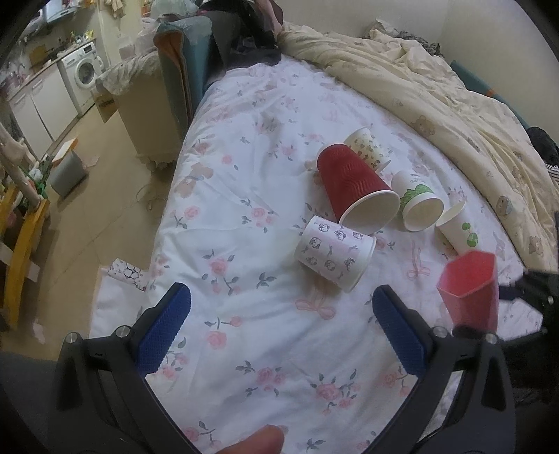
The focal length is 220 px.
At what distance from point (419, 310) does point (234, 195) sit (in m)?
0.300

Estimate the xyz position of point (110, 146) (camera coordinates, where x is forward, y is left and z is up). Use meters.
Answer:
(1.042, 1.149, 0.526)

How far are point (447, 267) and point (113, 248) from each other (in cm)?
106.4

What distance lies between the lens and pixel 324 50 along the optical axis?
567mm

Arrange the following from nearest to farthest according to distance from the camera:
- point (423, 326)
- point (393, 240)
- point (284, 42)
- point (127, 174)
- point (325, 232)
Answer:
point (423, 326) → point (325, 232) → point (393, 240) → point (284, 42) → point (127, 174)

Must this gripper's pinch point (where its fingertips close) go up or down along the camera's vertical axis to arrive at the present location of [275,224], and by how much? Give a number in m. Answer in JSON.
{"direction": "up", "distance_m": 0.035}

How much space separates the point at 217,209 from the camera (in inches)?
10.56

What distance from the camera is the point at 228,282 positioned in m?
0.231

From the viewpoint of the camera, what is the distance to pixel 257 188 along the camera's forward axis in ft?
1.001

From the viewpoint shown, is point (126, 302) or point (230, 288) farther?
point (126, 302)

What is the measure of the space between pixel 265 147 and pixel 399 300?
12.66 inches

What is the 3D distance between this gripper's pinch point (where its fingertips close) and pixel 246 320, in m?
0.111

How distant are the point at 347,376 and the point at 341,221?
0.177 meters

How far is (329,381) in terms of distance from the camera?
178 mm

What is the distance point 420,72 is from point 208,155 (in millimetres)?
1062

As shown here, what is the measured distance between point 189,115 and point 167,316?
48.1 cm

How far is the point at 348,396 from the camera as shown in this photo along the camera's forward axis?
16.7 cm

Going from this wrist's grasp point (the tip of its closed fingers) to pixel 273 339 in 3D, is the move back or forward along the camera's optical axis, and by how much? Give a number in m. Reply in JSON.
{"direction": "forward", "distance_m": 0.068}

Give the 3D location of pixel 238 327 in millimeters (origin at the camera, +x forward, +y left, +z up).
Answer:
(204, 44, -109)

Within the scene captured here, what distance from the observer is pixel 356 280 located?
0.195 metres

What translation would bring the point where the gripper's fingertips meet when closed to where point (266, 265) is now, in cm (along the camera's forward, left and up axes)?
(11.4, 1.6, -1.3)

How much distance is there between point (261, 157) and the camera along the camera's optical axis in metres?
0.336

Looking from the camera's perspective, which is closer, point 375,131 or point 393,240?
point 393,240

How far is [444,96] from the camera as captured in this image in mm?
544

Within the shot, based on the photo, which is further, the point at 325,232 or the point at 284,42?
the point at 284,42

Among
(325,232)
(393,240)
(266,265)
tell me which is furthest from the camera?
(393,240)

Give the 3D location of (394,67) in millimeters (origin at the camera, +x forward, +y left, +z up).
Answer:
(549, -417, 576)
